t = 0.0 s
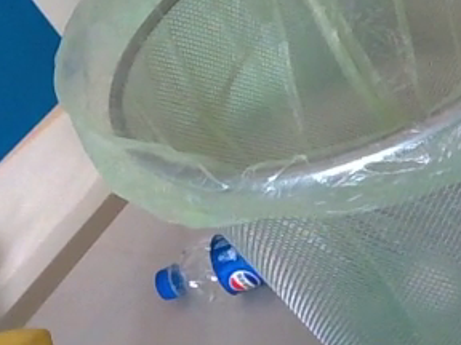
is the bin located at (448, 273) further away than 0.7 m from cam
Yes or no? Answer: no
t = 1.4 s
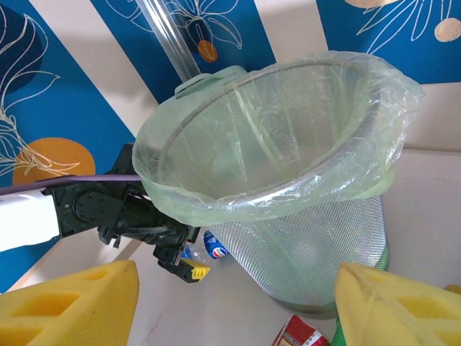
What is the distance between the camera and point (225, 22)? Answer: 0.654 m
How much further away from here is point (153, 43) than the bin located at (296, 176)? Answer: 0.509 m
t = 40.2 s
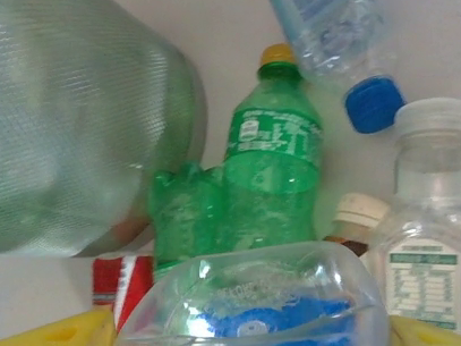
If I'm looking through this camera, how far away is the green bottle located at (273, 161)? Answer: 0.253 m
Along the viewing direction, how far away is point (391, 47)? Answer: 0.285 m
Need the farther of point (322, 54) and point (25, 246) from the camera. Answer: point (25, 246)
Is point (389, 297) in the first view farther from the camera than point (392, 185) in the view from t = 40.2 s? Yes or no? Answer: yes
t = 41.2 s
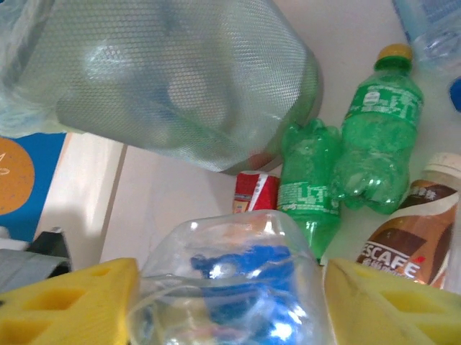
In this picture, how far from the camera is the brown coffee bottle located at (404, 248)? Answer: 0.197 m
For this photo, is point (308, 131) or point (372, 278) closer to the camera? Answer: point (372, 278)
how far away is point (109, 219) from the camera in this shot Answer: 0.694 m
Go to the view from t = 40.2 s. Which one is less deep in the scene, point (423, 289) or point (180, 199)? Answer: point (423, 289)
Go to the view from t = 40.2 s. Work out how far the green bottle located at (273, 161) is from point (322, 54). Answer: 0.072 m
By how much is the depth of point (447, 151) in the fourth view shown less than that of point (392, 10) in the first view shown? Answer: 0.207 m
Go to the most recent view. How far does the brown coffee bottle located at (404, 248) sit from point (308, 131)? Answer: 0.137 m
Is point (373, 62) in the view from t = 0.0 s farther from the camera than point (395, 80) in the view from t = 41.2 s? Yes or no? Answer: yes
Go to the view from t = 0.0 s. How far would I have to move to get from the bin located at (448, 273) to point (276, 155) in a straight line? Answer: 0.204 m
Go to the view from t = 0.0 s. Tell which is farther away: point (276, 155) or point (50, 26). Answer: point (50, 26)
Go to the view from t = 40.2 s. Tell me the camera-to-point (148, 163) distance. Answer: 0.319 m
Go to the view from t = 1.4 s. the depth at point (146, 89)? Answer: 0.754 m
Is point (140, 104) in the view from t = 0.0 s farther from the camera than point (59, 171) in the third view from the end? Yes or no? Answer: no
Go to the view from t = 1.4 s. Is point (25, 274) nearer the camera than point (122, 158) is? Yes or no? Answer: no
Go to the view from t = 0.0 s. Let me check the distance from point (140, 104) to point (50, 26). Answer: 0.406 m
